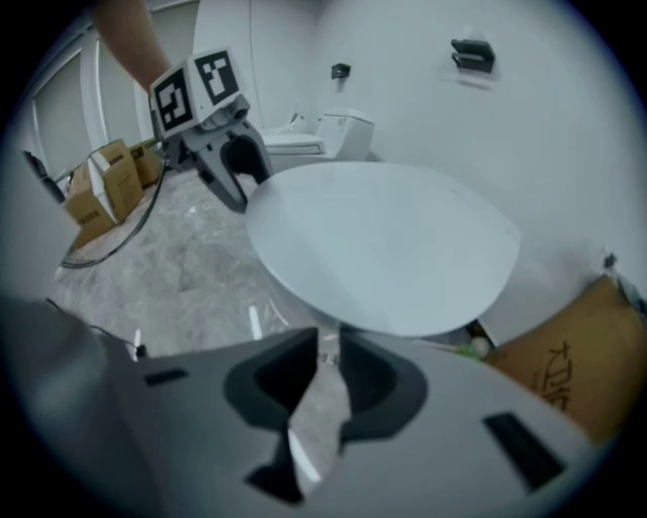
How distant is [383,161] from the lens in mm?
877

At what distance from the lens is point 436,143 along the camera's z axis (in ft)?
1.791

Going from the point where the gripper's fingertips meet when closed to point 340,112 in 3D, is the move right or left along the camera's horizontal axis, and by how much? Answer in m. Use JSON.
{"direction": "right", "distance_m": 0.076}

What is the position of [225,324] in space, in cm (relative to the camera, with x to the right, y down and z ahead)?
(-38.1, 26.8, 47.5)

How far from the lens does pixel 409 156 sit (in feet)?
2.309

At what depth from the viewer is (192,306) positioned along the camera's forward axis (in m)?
0.487

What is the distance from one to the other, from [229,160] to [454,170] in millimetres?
825

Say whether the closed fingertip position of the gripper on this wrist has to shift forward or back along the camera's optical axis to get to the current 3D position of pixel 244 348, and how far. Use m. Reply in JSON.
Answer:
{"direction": "back", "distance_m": 0.043}

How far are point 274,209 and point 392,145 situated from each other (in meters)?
0.983

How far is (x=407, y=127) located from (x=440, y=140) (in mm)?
221

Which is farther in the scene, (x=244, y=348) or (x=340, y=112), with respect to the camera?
(x=340, y=112)

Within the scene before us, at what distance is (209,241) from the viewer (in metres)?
0.736

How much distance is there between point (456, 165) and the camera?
1.647 feet

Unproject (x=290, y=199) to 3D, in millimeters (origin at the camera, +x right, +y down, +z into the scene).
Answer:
(-43, -60, 165)

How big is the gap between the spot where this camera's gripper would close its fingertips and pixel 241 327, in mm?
535

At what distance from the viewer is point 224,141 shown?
5.47 inches

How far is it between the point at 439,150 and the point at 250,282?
1069mm

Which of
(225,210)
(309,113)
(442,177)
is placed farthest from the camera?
(309,113)

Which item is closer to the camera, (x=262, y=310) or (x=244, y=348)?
(x=244, y=348)

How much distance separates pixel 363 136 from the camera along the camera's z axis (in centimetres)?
70.3

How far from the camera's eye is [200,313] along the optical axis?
478 mm

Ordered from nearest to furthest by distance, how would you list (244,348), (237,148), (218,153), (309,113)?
(244,348) < (218,153) < (237,148) < (309,113)

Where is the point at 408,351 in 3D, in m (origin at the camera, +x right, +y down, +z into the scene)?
(0.039, 0.048, 0.062)

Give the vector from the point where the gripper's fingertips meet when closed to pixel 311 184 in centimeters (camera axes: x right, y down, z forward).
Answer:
(-1.5, -14.4, 8.7)

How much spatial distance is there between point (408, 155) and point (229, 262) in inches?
43.40

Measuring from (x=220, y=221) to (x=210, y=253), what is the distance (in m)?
0.294
